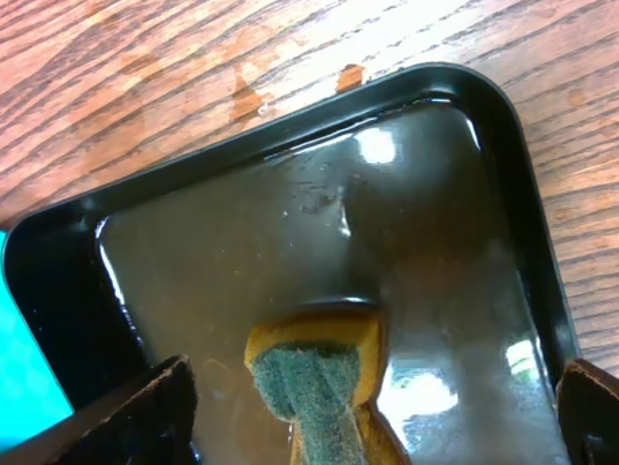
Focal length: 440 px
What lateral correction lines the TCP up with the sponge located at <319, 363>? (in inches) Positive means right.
-0.8
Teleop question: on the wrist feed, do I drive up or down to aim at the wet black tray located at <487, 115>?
up
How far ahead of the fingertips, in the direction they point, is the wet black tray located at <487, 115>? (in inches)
3.5
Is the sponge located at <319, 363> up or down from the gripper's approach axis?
down
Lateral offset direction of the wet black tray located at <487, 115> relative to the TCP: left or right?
right
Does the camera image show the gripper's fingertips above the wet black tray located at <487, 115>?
no
